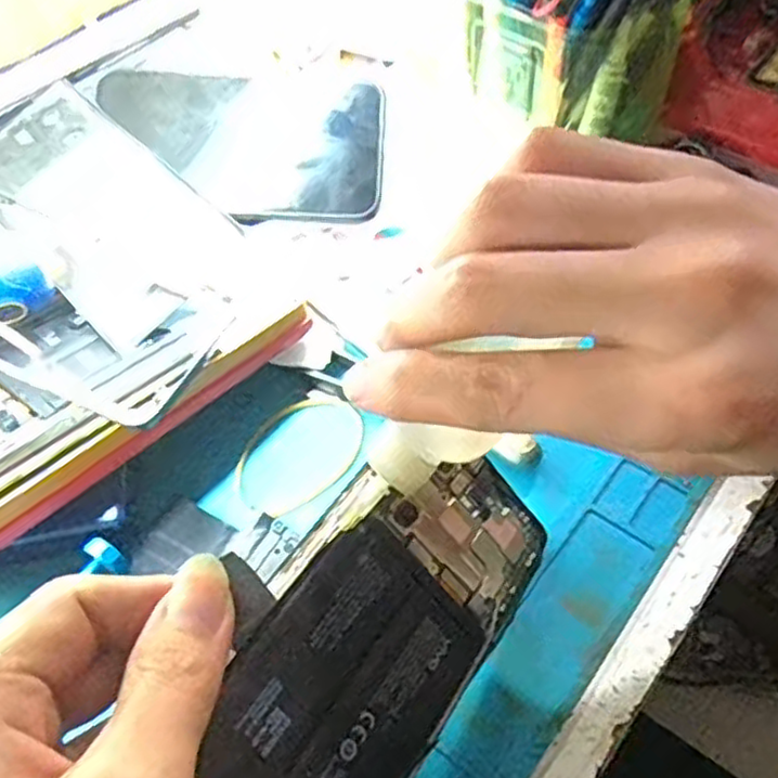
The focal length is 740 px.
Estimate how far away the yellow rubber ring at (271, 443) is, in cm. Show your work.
Edge pixels: (245, 504), (351, 406)
True size ≈ 6.0 cm
Apparent size = √((351 − 245)² + (504 − 406)²) = 144 px
Distance from the camera = focal length × true size / apparent size = 740 × 6.0 / 144 = 30.8 cm
